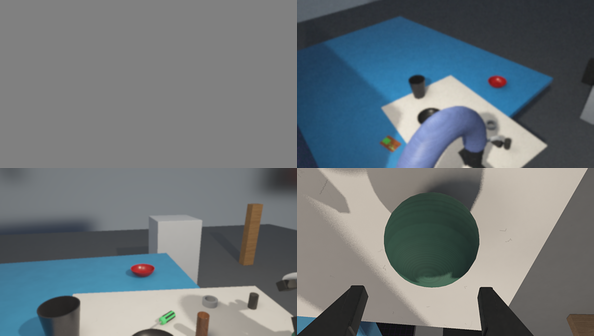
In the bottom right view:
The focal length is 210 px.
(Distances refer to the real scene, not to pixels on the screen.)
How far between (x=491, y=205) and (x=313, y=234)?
0.120m

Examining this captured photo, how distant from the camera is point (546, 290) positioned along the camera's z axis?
4.195ft

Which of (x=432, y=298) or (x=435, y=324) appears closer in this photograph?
(x=432, y=298)

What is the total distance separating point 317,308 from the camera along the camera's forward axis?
0.686 ft

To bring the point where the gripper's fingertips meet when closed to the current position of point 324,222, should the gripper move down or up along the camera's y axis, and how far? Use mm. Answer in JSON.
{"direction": "up", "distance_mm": 41}

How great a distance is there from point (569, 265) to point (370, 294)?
3.881 ft

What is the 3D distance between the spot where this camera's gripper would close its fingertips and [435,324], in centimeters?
12.2

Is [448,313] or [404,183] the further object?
[448,313]

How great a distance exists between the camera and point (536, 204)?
0.398ft

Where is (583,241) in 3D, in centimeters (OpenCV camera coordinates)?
(66.1, -5.0, 100.2)

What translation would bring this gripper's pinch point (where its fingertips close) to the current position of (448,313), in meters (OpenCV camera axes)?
(0.016, 0.039, 0.091)

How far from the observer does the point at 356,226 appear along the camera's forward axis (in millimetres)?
137

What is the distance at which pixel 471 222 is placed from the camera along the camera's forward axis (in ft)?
0.316

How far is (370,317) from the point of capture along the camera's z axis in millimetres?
218

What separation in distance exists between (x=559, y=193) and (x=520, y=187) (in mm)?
23

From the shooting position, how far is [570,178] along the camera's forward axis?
0.361ft

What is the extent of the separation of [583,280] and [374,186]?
54.39 inches

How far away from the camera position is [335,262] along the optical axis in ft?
0.528

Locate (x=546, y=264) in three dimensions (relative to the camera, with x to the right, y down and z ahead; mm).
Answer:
(541, 67, 1117)

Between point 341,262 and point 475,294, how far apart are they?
0.113 metres

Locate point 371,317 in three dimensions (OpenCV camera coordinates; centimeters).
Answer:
(-7.7, 6.9, 21.9)

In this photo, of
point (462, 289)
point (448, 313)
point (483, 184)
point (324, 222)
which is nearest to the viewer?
point (483, 184)

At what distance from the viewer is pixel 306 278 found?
6.94 inches

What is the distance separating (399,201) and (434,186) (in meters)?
0.022

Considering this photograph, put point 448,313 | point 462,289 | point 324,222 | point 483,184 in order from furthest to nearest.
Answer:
point 448,313 → point 462,289 → point 324,222 → point 483,184

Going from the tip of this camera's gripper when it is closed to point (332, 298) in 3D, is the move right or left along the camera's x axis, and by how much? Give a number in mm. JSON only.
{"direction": "left", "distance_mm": 94}
